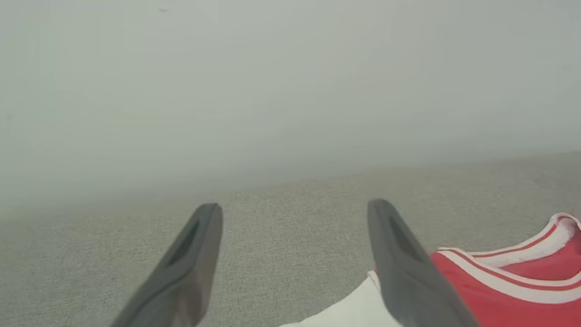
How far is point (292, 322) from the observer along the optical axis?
0.257 m

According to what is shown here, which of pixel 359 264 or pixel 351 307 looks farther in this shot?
pixel 359 264

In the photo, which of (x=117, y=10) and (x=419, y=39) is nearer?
(x=117, y=10)

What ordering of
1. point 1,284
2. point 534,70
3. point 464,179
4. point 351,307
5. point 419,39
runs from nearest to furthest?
1. point 351,307
2. point 1,284
3. point 464,179
4. point 419,39
5. point 534,70

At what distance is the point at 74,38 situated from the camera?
0.439 meters

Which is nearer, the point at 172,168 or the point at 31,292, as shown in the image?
the point at 31,292

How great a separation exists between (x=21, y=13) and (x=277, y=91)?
0.984 feet

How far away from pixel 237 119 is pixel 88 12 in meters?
0.211

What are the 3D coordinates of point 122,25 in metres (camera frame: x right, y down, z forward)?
(-0.193, -0.159, 0.442)

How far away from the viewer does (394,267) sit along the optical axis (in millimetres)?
78

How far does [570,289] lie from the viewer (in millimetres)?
263

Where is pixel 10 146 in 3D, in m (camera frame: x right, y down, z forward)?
(-0.359, -0.021, 0.487)

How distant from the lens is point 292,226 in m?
0.352

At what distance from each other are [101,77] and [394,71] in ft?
1.287

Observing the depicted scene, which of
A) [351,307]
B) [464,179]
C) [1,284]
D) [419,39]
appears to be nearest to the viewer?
[351,307]

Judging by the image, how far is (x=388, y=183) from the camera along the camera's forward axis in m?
0.419

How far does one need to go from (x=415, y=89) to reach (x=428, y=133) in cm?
9.0

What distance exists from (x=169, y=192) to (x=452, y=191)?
40.2cm

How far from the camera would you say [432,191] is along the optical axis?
0.400 metres

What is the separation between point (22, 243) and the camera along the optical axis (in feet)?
1.143

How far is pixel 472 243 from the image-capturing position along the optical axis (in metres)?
0.323

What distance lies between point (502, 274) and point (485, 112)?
41.9 cm

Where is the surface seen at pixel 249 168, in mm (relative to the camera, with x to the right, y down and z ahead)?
(-64, 8, 577)
